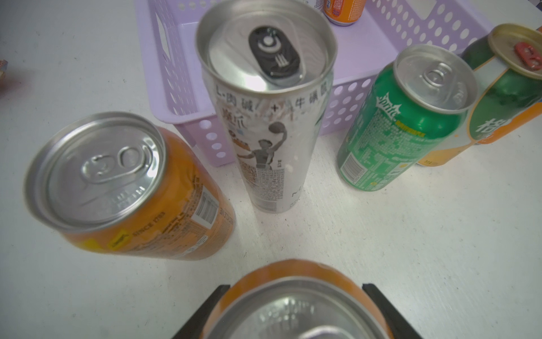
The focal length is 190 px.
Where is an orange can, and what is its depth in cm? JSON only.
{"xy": [119, 186], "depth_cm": 8.1}
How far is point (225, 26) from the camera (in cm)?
7.7
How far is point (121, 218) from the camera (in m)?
0.07
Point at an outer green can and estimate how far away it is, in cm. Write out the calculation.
Position in the image: (424, 92)
Edge pixels: (373, 86), (431, 149)
Size in pixels = √((431 − 373)² + (149 − 86)²) = 86 px
Actual size ≈ 5.8 cm
Distance = focal length × actual size / size in pixels = 190 × 5.8 / 86 = 12.8 cm
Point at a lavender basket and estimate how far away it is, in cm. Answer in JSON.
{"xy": [396, 24], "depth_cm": 29.9}
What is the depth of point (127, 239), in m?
0.08
